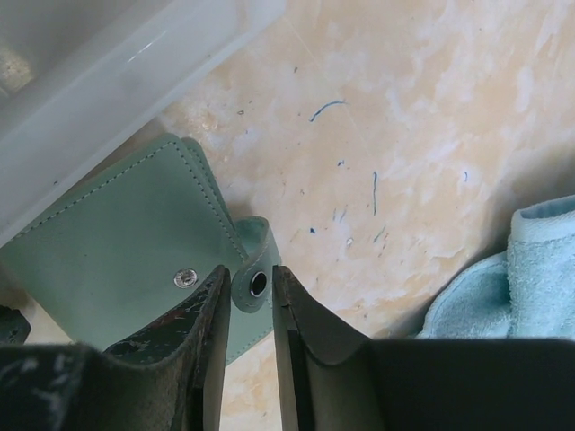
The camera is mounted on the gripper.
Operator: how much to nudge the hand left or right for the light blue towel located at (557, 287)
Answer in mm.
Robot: 191 millimetres to the right.
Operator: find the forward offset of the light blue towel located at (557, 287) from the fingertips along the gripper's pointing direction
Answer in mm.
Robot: 43 millimetres.
